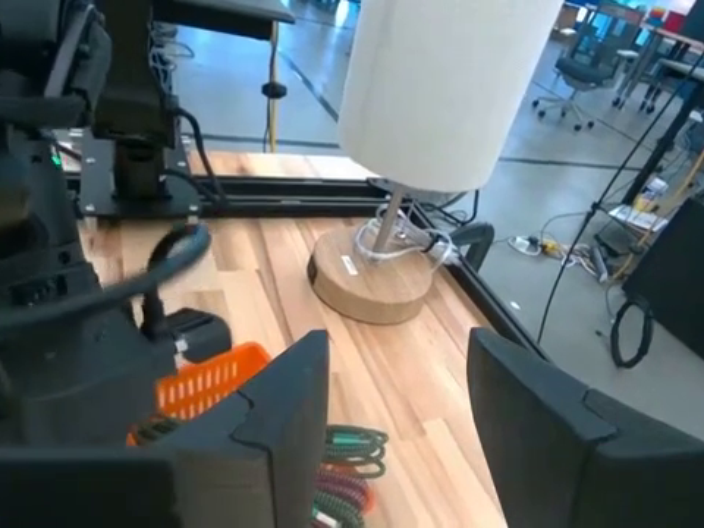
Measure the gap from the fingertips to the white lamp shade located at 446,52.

It measures 0.304 m.

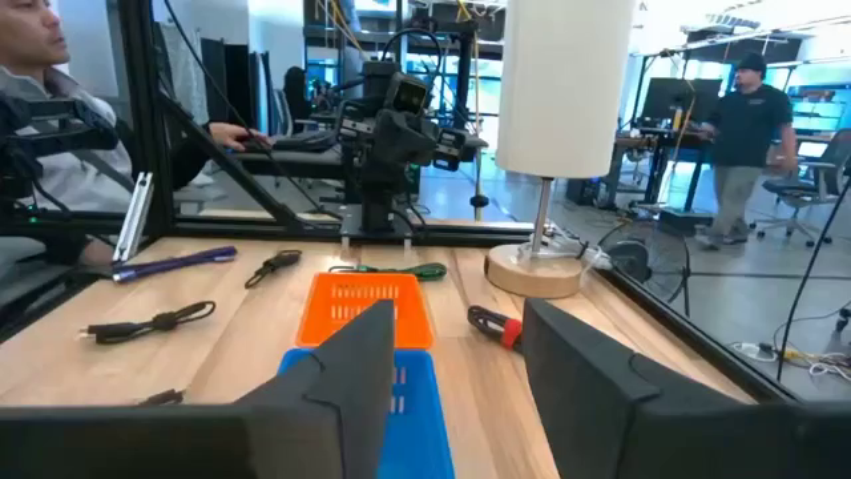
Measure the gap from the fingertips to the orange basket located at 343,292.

It measures 0.380 m.

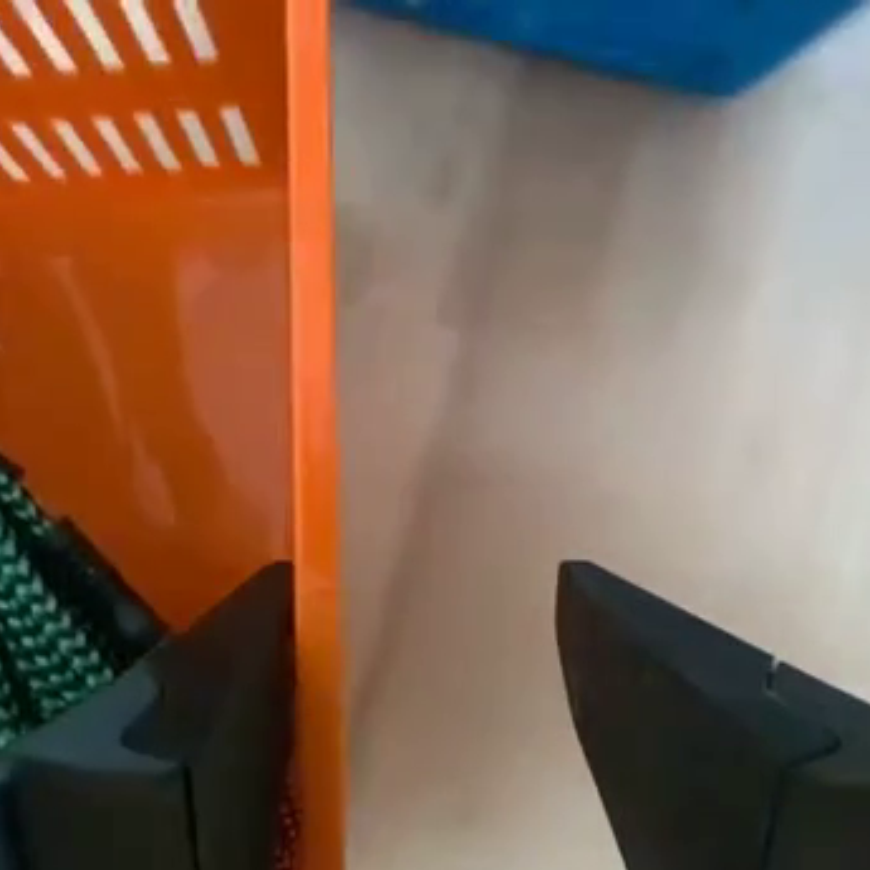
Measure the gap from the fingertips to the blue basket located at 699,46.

It measures 0.093 m.

